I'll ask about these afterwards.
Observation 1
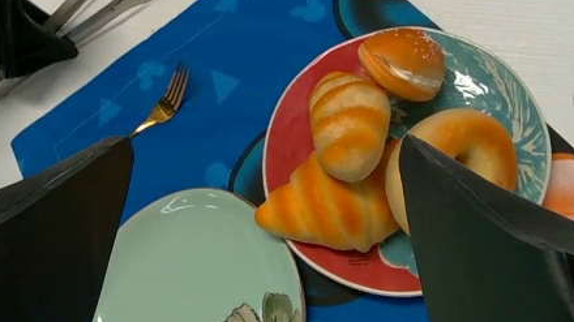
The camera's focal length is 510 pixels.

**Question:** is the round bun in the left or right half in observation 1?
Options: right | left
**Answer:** right

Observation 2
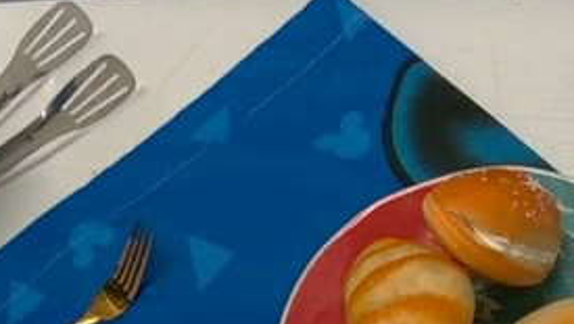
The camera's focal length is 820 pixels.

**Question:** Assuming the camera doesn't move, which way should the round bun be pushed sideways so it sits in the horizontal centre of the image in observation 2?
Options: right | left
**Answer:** left

